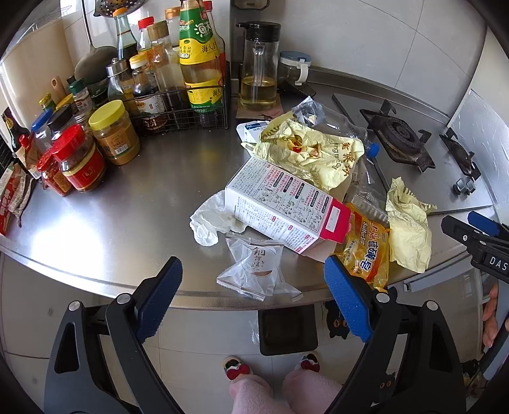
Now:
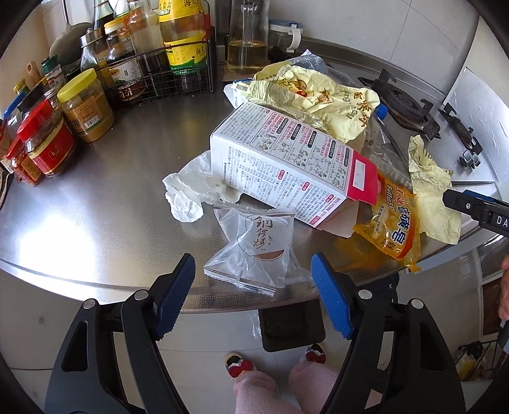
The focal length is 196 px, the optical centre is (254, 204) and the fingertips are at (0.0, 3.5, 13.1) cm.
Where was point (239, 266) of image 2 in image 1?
[241, 279]
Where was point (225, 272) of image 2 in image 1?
[231, 282]
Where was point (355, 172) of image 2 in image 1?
[330, 217]
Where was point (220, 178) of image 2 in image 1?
[231, 214]
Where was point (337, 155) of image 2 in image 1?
[317, 203]
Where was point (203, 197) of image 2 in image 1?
[218, 229]
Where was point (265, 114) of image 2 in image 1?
[266, 169]
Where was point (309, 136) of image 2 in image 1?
[298, 188]
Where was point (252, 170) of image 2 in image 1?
[254, 213]
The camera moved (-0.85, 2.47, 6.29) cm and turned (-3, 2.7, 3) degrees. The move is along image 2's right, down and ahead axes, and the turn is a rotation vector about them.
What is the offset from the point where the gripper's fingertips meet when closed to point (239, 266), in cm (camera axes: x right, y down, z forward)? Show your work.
In image 1: (241, 279)
Lens distortion: small
With the camera's turn undone = (241, 279) rotated by (3, -2.7, -3) degrees = (236, 269)
Shift in x = 236 − 239 = -3 px, too small to triangulate
Depth ≈ 13.2 cm
Right of the camera ≈ -1.1 cm
Down from the camera ≈ 4.3 cm
Offset = (right, down, depth) − fingertips = (-1.1, 4.3, 13.2) − (0.0, 3.5, 13.1) = (-1.1, 0.8, 0.1) cm
Is that point where the fingertips would close? yes
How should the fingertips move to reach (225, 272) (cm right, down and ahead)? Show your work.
In image 1: (231, 282)
Lens distortion: small
With the camera's turn undone = (231, 282) rotated by (3, -2.7, -3) degrees = (226, 272)
Shift in x = 226 − 225 = 1 px, too small to triangulate
Depth ≈ 13.6 cm
Right of the camera ≈ -2.2 cm
Down from the camera ≈ 4.9 cm
Offset = (right, down, depth) − fingertips = (-2.2, 4.9, 13.6) − (0.0, 3.5, 13.1) = (-2.2, 1.4, 0.5) cm
Is that point where the fingertips would close? maybe
